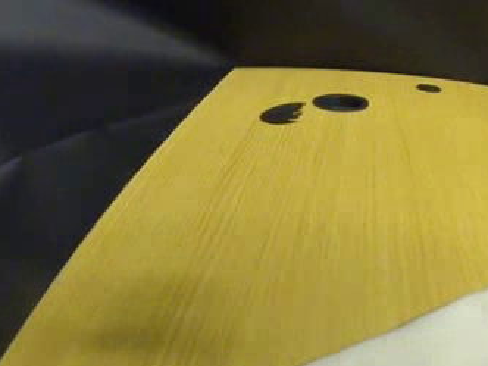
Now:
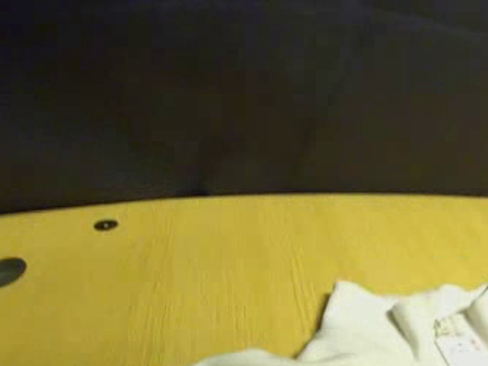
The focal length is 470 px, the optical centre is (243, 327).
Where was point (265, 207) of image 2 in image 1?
out of view
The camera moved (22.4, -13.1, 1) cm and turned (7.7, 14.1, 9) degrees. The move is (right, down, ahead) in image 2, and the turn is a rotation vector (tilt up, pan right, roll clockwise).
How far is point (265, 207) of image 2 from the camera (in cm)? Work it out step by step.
In image 1: out of view, so can't triangulate
Depth ≈ 50.6 cm
